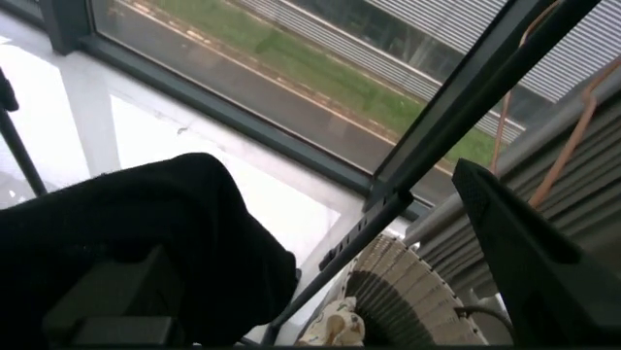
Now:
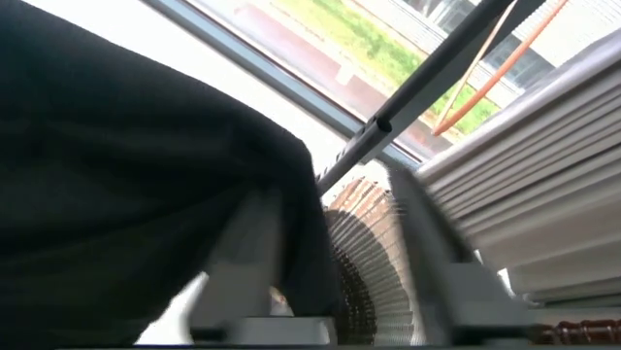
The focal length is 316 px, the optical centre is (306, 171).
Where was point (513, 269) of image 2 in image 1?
hidden
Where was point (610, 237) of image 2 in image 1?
out of view
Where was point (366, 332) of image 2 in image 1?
out of view
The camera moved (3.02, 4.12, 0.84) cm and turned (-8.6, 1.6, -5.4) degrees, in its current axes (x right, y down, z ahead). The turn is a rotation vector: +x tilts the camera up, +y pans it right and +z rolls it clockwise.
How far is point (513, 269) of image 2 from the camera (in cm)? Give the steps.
Same point in image 1: hidden, so can't triangulate
Depth by eye ~ 133.1 cm
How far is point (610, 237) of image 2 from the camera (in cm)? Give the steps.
Same point in image 1: out of view, so can't triangulate
Depth by eye ~ 107.2 cm
